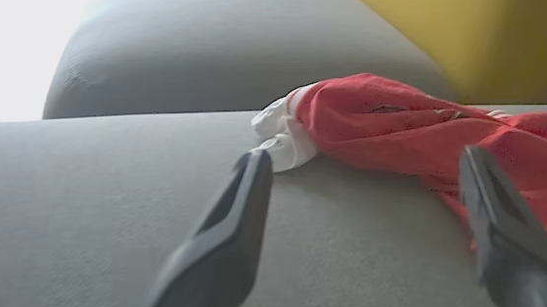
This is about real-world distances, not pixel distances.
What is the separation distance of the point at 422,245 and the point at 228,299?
0.252 meters

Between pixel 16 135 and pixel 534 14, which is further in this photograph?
pixel 534 14

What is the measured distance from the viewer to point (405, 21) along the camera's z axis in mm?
895

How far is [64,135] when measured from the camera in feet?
1.361

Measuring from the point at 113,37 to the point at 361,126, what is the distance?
441 mm

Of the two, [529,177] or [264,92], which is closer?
[529,177]

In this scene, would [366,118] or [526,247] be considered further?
[366,118]

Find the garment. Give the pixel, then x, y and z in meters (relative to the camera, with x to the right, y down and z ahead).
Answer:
[364,157], at (0.069, 0.004, 0.363)

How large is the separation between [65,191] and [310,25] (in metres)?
0.509

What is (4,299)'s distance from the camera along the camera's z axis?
0.905 ft

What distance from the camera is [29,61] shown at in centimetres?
142.6

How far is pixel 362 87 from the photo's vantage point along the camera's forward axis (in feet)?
1.244

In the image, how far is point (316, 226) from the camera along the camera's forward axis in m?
0.324

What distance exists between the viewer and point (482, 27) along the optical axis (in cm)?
68.0

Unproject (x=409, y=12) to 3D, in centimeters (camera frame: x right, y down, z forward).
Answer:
(25.9, -27.2, 87.8)

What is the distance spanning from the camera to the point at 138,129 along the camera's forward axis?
1.394ft

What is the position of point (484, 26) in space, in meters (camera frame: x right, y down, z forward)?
(0.319, -0.191, 0.676)

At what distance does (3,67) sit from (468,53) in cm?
122.3
